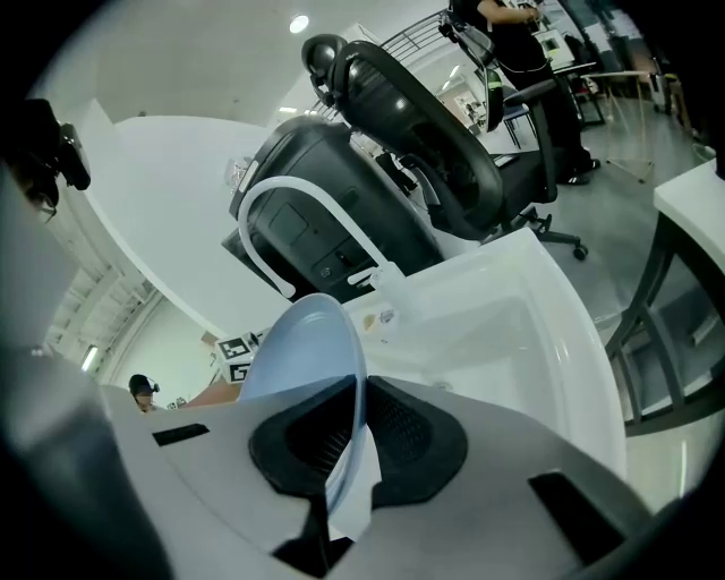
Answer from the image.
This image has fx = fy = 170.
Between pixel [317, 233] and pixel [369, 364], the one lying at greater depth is pixel [317, 233].
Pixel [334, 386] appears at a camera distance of 9.1 centimetres.
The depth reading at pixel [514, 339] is 23.9 centimetres.
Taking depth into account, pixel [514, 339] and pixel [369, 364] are 35.6 centimetres apart.
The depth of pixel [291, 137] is 40.4 centimetres.
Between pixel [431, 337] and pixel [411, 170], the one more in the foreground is pixel [431, 337].
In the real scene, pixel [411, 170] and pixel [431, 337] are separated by 57.2 centimetres, point to point.
